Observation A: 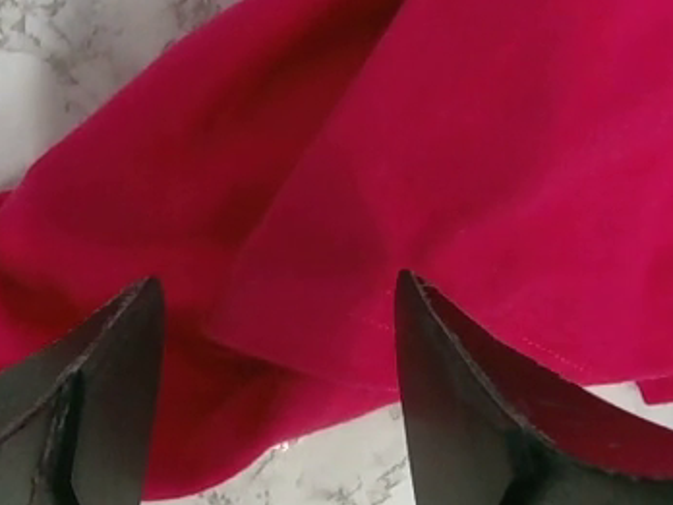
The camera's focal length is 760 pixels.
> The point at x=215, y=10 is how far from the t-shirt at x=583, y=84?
8.2 centimeters.
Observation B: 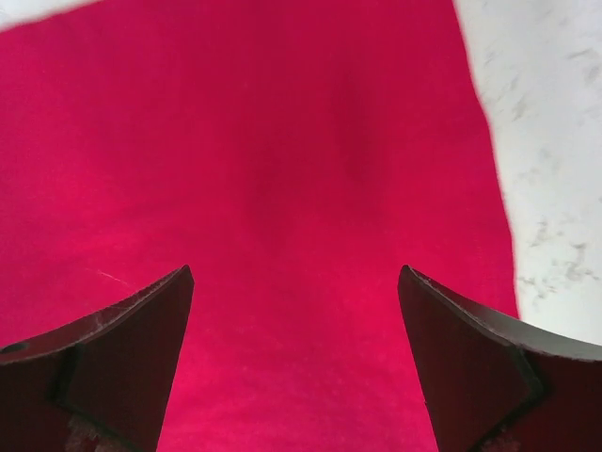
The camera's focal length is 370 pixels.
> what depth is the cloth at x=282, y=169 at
21.8 centimeters.
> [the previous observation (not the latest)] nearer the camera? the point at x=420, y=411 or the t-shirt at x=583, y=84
The point at x=420, y=411.
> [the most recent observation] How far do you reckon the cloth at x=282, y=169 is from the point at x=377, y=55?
8.3 centimeters.
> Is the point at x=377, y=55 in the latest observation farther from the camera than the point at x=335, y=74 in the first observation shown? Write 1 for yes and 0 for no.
1
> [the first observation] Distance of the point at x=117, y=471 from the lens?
10.8 centimeters.
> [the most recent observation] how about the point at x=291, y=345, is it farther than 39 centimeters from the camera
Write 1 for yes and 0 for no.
0
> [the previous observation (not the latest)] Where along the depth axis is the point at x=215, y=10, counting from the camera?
17.0 centimeters.
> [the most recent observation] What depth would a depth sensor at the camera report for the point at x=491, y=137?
21.3 centimeters.
